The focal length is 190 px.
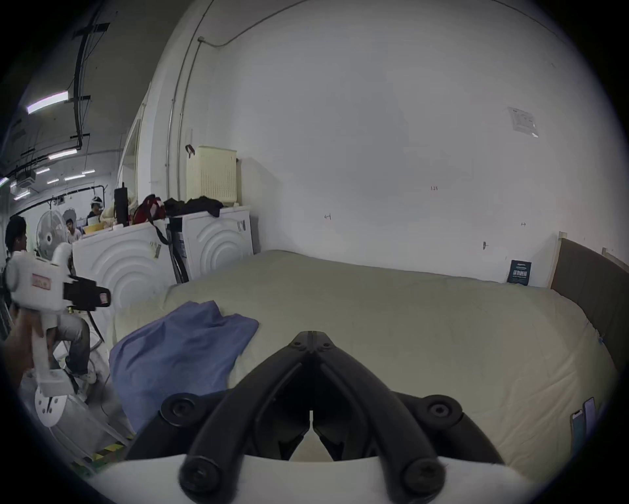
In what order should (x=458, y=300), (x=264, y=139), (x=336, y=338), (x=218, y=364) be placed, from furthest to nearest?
(x=264, y=139) > (x=458, y=300) > (x=336, y=338) > (x=218, y=364)

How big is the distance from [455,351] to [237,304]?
0.712m

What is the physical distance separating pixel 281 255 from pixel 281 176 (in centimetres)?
54.0

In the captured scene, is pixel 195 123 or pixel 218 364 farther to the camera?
pixel 195 123

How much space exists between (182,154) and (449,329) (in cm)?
195.8

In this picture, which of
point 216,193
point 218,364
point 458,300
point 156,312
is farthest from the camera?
point 216,193

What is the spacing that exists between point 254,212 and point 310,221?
0.483 metres

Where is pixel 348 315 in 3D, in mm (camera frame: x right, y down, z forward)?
(107, 200, 564)

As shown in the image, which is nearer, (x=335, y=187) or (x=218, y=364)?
(x=218, y=364)

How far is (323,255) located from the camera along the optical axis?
1211 mm

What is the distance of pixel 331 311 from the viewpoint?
23.18 inches

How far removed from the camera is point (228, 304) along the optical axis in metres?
0.628

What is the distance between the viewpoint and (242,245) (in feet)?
4.586

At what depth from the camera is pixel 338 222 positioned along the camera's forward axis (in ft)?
3.663

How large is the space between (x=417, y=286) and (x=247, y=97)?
1812mm

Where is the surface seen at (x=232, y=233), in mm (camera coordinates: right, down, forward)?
(-612, -143, 1295)

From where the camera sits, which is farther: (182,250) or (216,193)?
(216,193)

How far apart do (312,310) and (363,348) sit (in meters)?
0.226

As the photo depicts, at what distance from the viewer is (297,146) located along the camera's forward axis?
1.100 meters

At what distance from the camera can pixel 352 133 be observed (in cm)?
94.3

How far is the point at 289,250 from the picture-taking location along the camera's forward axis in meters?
1.316

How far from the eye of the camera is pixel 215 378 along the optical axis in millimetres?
311

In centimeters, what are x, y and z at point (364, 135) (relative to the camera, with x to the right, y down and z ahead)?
(28.8, -67.9, 91.9)
